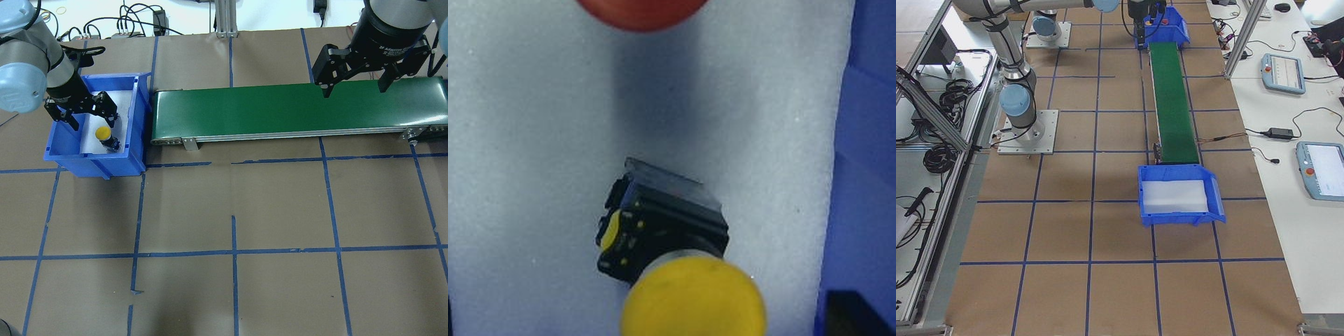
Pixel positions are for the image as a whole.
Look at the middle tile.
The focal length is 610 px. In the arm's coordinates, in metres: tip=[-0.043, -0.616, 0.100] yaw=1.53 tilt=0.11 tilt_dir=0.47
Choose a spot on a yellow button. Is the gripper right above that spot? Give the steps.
Yellow button: pixel (692, 320)
Spot straight below the gripper: (633, 309)
Gap right in the picture ≈ 0.014 m
Gap up in the picture ≈ 0.000 m
Picture right, in the arm's axes = (cos(yaw), sin(yaw)) = (cos(1.53), sin(1.53)) = (0.041, 0.999)
Picture up, in the arm's axes = (-sin(yaw), cos(yaw)) = (-0.999, 0.041)
Move = gap right × picture right + gap up × picture up = 0.014 × (0.041, 0.999) + 0.000 × (-0.999, 0.041) = (0.001, 0.014) m
Target = tip + move = (-0.043, -0.616) + (0.001, 0.014) = (-0.042, -0.602) m
Length of the move = √(0.001² + 0.014²) = 0.014 m
Lined up (within 0.02 m)? 0.014 < 0.02, so yes
